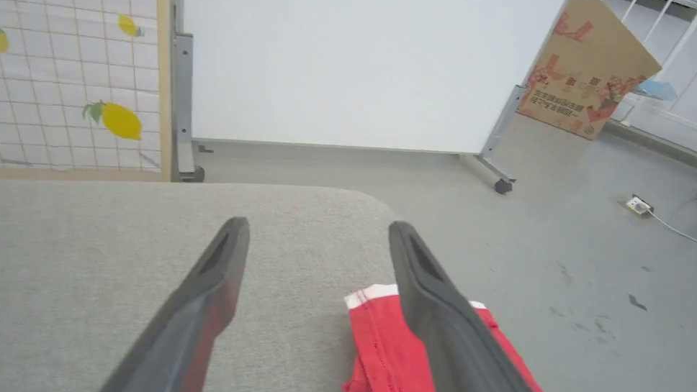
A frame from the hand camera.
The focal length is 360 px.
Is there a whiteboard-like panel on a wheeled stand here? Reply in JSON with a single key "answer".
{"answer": "yes"}
Identify the one closer to the camera: point column 567, row 388 or point column 515, row 189.
Point column 567, row 388.
The bunched garment at column 385, row 370 and point column 227, row 207: which of them is farther from the lens?
Point column 227, row 207.
Is it the case that point column 474, row 104 lies farther from the camera than point column 610, row 137?
No.
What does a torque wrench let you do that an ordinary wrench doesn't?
It lets you tighten a bolt to a specific, measured torque.
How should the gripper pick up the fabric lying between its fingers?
Pinch a raised fold, then lift gently.
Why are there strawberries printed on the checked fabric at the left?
The fruits printed on that fabric are actually yellow lemons, not strawberries.
